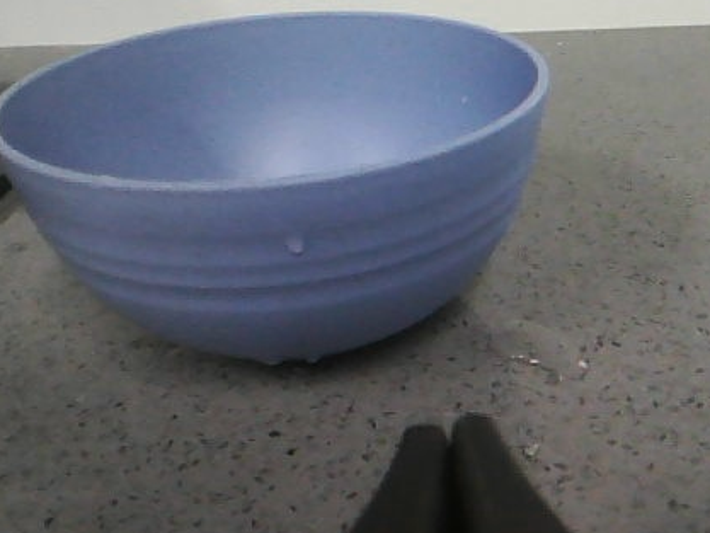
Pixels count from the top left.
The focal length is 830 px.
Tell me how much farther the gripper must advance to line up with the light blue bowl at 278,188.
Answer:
0.07 m.
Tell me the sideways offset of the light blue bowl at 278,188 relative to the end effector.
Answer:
Left 0.04 m.
